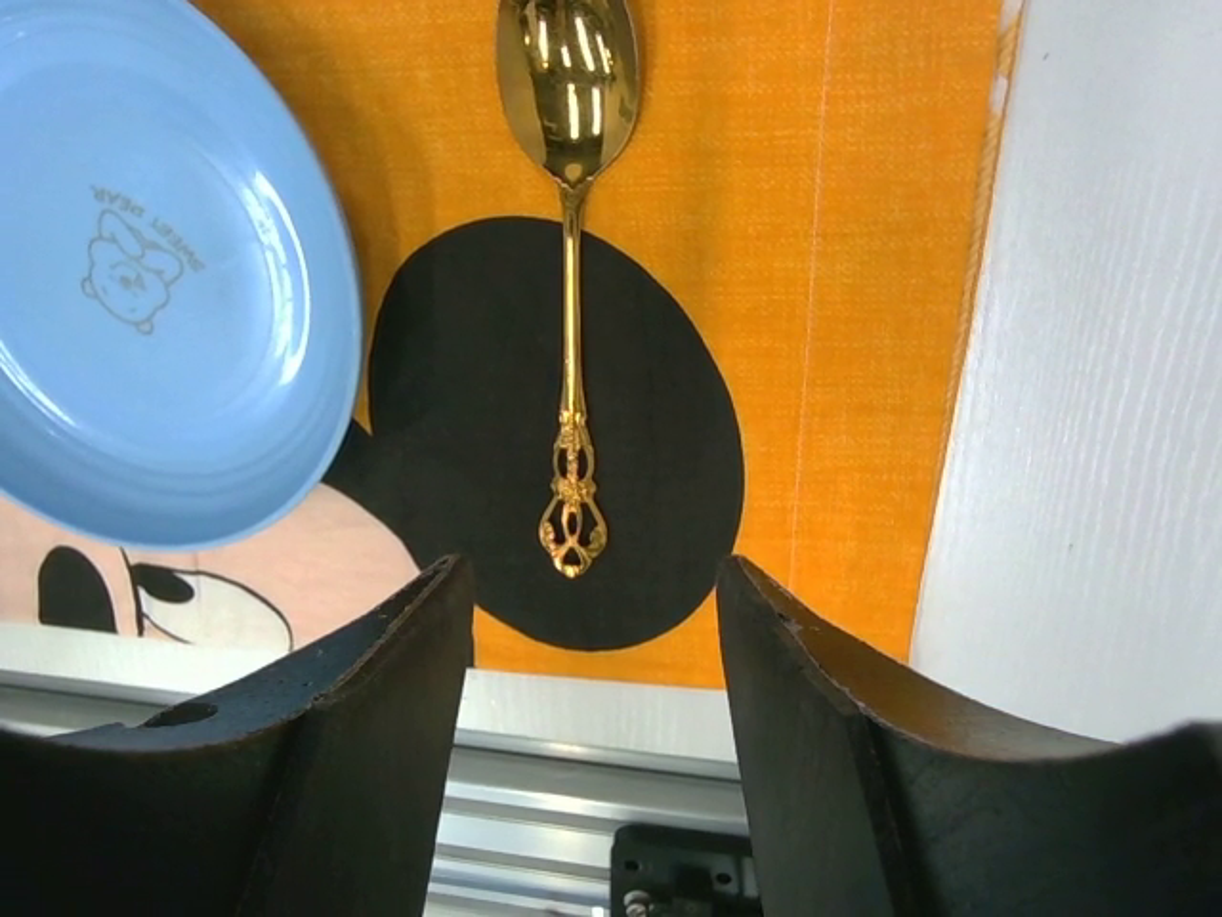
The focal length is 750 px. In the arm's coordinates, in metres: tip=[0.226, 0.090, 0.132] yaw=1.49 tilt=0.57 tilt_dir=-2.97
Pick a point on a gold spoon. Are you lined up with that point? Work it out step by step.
Gold spoon: pixel (566, 52)
Spot straight below the gripper: (651, 417)
Error right in the picture: about -0.024 m
Error up in the picture: about 0.108 m
Picture right, in the arm's axes = (cos(yaw), sin(yaw)) = (cos(1.49), sin(1.49)) = (0.081, 0.997)
Picture up, in the arm's axes = (-sin(yaw), cos(yaw)) = (-0.997, 0.081)
Move = error right * picture right + error up * picture up = -0.024 * (0.081, 0.997) + 0.108 * (-0.997, 0.081) = (-0.110, -0.015) m
Goal = tip + move = (0.226, 0.090) + (-0.110, -0.015) = (0.116, 0.075) m
Length of the move = sqrt((-0.110)^2 + (-0.015)^2) = 0.111 m
Lined up (within 0.02 m)? 0.111 >= 0.02, so no
